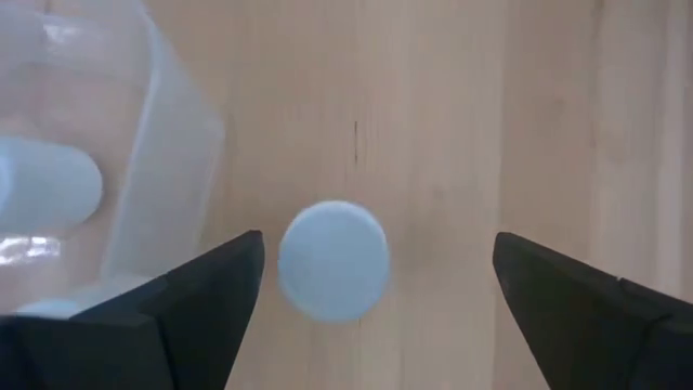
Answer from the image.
What is the true 3D distance from the spot at 655,229 to the spot at 387,153 (millimeters)? Roughly is fine. Tell me briefly. -> 152 mm
From where this photo was taken, how far away is the spot at 580,310 (millimeters)? Roughly is fine. Tell me briefly. -> 71 mm, roughly.
Measure how far the spot at 466,178 and the spot at 652,178 are from each other. Give it in millimeters. Roughly is fine. Tell me briefly. -> 103 mm or so.
How far apart, point to point, are the spot at 286,33 and the spot at 580,310 (millimeters)? Roughly is fine. Tell me briefly. -> roughly 183 mm
the spot at 387,153 further than 91 mm from cam
(Y/N) -> Y
From where this photo was taken, how far away is the spot at 466,178 (millimeters)? Roughly is fine. Tell me briefly. -> Estimated at 189 mm.
How far does the spot at 642,233 lie from the point of view of this shot (millimeters)? Roughly is fine. Tell me briefly. -> The depth is 188 mm.
What's the range from the camera to the spot at 652,178 (millimeters)? Roughly is fine. Tell me briefly. -> Looks like 189 mm.
